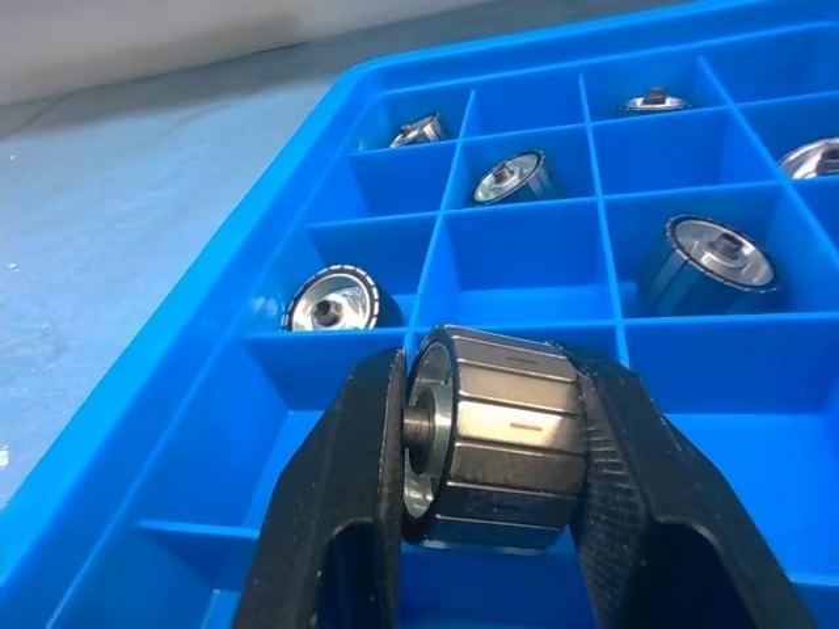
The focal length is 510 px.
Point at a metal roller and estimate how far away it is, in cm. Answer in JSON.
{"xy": [493, 433], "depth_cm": 7.1}
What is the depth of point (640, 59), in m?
0.225
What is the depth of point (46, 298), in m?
0.285
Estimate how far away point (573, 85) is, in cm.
23.9
